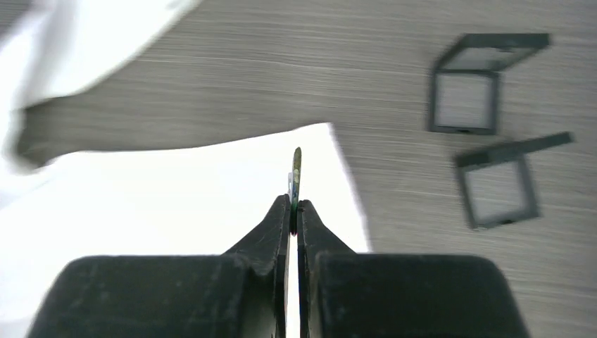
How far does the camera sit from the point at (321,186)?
Approx. 0.332m
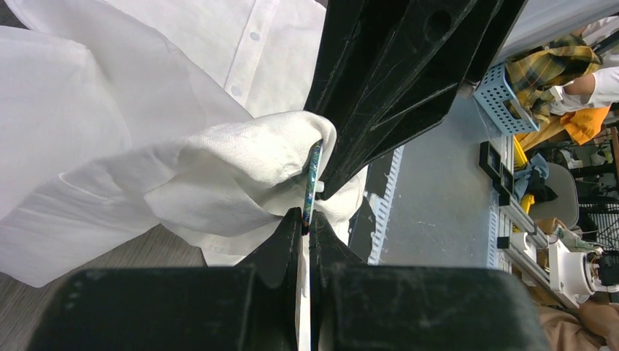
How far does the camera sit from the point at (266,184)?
Approx. 0.123m
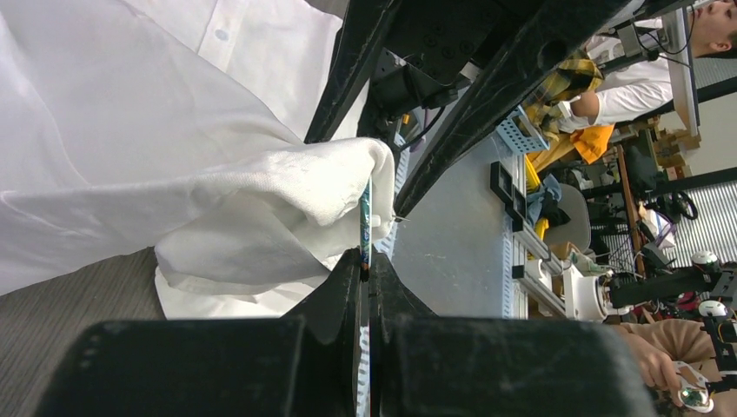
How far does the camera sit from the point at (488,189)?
Approx. 0.814m
